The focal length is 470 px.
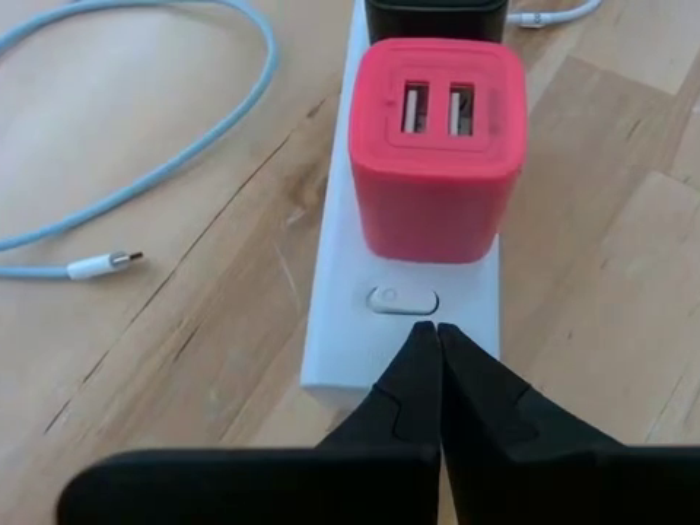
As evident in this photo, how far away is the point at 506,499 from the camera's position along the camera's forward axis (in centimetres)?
5.7

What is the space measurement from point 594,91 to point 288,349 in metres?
0.15

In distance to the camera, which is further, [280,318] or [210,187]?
[210,187]

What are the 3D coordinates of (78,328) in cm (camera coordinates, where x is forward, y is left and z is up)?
(17.4, 9.5, -2.3)

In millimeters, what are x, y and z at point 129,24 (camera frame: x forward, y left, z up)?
(224, 100, 109)

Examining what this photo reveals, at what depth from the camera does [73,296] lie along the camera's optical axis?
179mm

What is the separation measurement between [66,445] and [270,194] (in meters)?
0.11

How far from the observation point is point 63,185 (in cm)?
19.8

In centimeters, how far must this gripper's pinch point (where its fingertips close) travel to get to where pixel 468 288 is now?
1.7

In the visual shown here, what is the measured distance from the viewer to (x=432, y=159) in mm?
85

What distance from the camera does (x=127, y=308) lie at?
0.568 feet

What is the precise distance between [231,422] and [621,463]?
13.6 centimetres

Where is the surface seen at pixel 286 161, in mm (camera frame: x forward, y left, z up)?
(183, 24, 38)

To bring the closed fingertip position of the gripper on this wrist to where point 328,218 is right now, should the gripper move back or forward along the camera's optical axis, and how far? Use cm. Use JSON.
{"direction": "forward", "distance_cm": 2.1}

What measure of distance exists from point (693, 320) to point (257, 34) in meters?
0.20

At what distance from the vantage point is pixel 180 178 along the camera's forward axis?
18.9 cm

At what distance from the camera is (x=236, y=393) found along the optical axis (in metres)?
0.15

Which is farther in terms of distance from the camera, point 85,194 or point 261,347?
point 85,194

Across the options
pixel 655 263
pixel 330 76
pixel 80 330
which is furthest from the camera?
pixel 330 76

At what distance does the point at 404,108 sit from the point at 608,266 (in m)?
0.10

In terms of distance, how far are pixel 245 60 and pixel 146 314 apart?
11.2cm

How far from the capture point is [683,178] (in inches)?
5.98

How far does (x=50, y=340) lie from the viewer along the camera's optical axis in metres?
0.17

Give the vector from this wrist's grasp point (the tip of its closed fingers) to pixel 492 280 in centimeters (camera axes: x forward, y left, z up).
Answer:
(0.6, -1.5, 1.5)

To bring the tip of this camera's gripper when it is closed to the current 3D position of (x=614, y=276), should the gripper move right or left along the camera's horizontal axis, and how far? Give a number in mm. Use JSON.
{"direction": "right", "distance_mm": 65}

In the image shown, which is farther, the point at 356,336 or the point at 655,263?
the point at 655,263

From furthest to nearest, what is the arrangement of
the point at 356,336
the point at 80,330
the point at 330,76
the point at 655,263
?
the point at 330,76 → the point at 80,330 → the point at 655,263 → the point at 356,336
